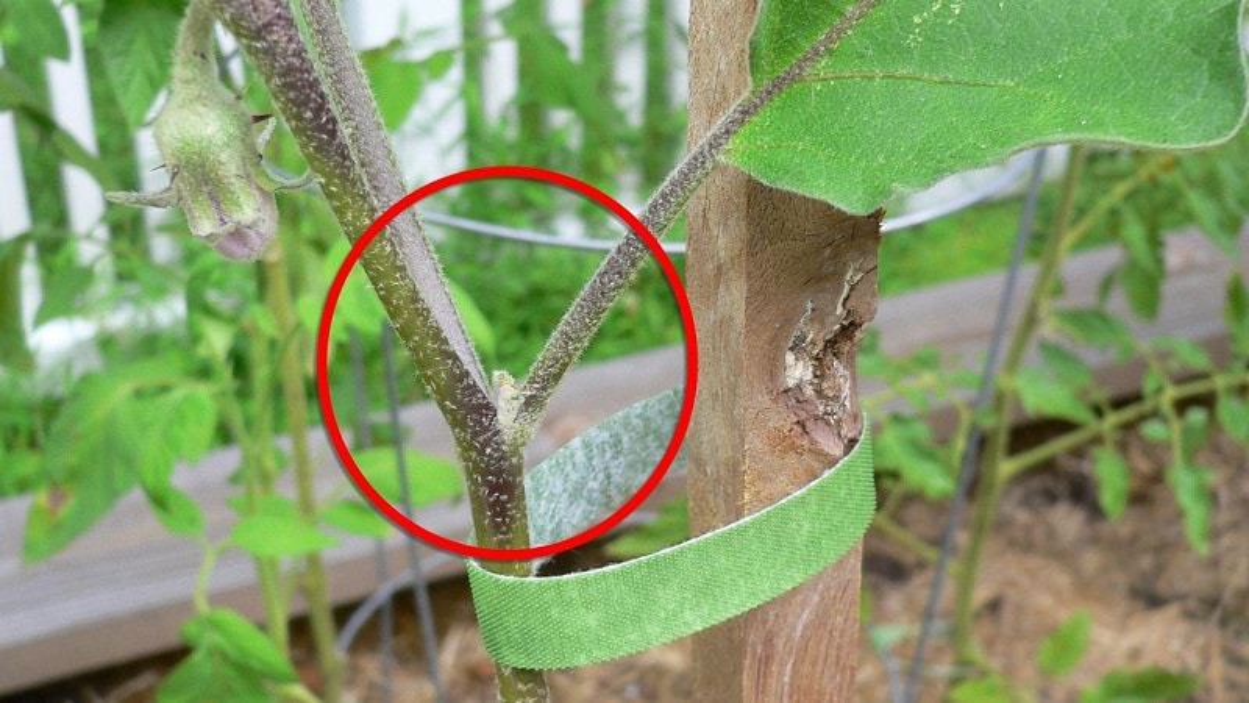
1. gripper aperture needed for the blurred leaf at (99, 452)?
Around 3.3 centimeters across.
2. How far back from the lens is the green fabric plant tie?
Close to 33.9 centimeters.
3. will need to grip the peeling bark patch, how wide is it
The peeling bark patch: about 1.3 centimeters.
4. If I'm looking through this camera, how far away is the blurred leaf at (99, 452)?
I'd estimate 51.1 centimeters.
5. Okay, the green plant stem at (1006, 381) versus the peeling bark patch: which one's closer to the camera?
The peeling bark patch is nearer the lens.
